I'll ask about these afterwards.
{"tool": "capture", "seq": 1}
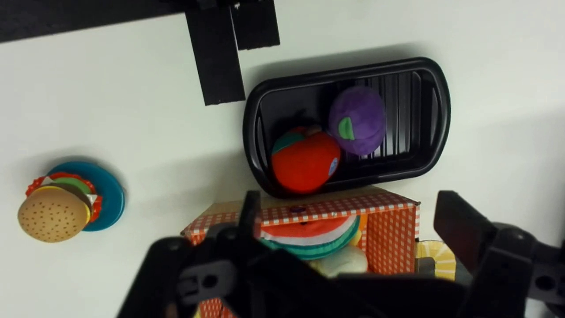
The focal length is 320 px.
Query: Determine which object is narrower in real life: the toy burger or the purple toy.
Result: the purple toy
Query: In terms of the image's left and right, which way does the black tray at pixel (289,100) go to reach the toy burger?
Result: left
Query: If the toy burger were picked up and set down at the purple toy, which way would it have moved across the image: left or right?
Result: right
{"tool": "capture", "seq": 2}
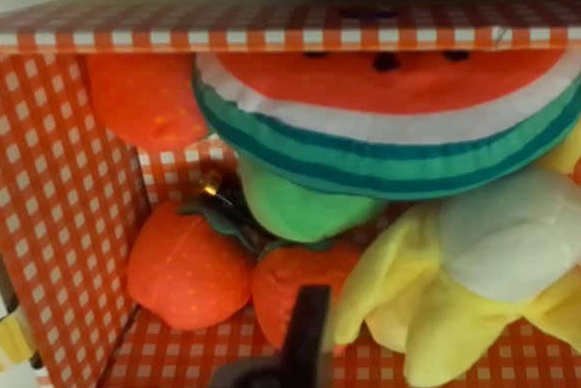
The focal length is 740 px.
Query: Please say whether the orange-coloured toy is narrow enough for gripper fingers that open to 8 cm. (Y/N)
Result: Y
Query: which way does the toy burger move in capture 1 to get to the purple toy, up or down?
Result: up
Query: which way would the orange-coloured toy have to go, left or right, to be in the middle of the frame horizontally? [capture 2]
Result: right
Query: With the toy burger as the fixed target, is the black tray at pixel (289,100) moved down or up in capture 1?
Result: down
